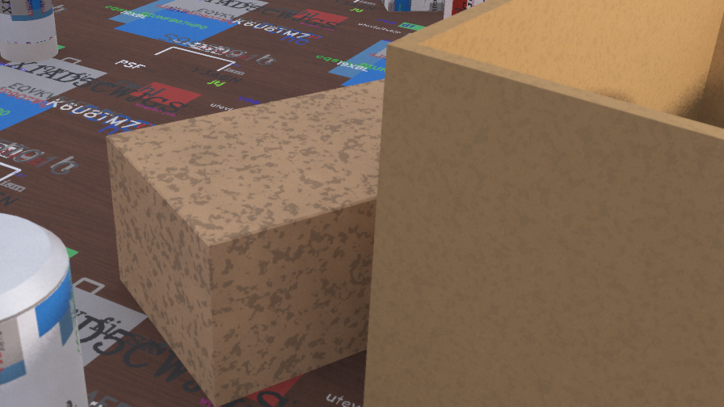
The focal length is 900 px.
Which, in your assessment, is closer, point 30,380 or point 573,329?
point 30,380

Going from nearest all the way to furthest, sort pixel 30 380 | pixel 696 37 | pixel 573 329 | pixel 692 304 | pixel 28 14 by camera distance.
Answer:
pixel 30 380 → pixel 692 304 → pixel 573 329 → pixel 696 37 → pixel 28 14

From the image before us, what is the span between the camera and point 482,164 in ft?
0.887

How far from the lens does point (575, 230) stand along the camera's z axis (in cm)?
26.0

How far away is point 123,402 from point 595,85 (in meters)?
0.258

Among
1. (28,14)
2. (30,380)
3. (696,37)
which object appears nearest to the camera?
(30,380)

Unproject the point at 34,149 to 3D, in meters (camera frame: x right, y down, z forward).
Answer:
(-0.209, -0.034, 0.575)

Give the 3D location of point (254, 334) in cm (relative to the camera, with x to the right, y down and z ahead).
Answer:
(-4.4, 5.4, 36.9)

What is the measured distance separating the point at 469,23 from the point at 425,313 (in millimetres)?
99

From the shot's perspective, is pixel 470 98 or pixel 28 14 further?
pixel 28 14

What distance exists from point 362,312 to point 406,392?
77mm

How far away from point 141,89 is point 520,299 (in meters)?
0.458

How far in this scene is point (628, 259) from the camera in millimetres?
253

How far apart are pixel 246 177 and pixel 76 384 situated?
15.5cm

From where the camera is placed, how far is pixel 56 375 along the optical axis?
0.233m

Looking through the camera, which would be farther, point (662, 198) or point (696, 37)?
point (696, 37)

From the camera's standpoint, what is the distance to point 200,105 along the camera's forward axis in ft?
2.128

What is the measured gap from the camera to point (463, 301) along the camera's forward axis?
296 millimetres

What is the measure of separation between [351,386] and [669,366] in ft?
0.544

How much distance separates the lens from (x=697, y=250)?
0.240m

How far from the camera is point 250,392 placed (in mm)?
383

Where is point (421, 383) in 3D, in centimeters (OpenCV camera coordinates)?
(2.1, 6.4, 32.2)

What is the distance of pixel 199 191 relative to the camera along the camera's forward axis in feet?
1.217
